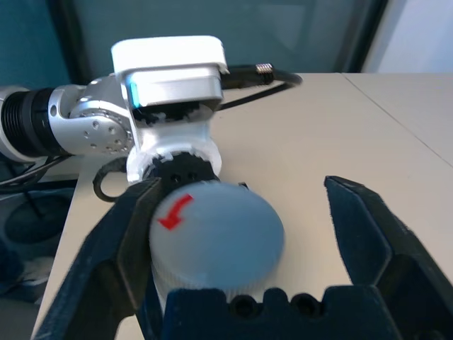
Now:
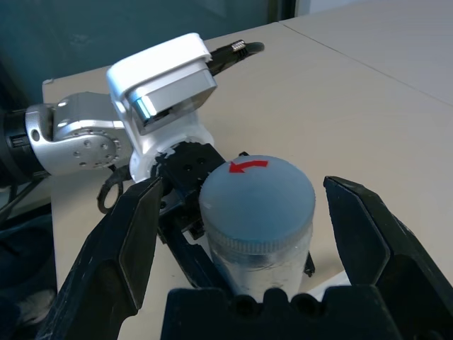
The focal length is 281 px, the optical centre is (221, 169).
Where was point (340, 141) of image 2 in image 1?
hidden
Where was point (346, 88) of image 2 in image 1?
[388, 154]
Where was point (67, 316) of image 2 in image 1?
on the gripper
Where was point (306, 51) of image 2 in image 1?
[359, 107]
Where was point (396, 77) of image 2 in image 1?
[446, 158]
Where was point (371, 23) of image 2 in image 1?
[438, 98]
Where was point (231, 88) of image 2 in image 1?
[273, 122]
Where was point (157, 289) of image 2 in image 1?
hidden
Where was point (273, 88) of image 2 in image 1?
[314, 134]
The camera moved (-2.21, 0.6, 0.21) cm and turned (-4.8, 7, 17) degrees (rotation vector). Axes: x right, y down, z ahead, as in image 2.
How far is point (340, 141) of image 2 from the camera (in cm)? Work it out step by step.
Match in image 1: hidden, so can't triangulate
Estimated depth ≈ 41.9 cm
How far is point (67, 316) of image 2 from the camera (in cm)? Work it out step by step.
Match in image 1: it moves with the camera, so can't triangulate
Estimated depth ≈ 6.6 cm
